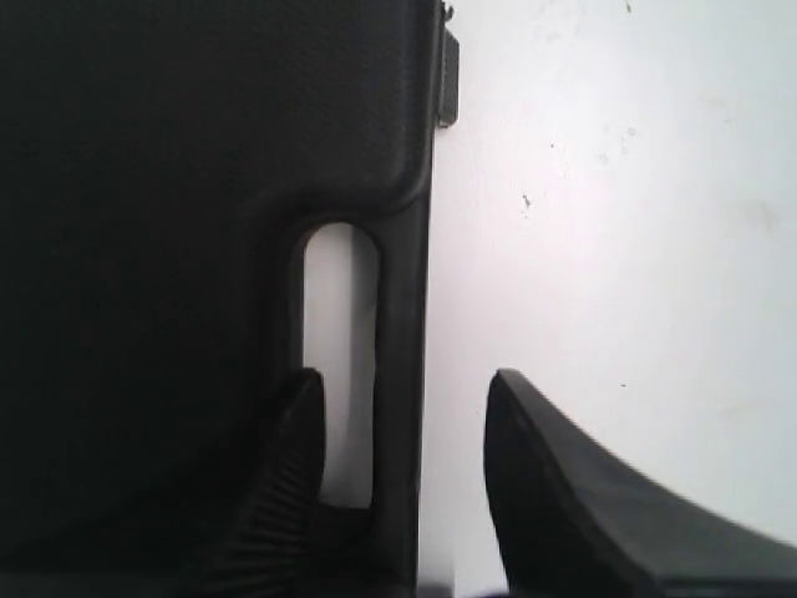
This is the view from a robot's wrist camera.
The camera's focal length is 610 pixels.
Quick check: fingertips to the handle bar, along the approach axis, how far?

It's 6.1 cm.

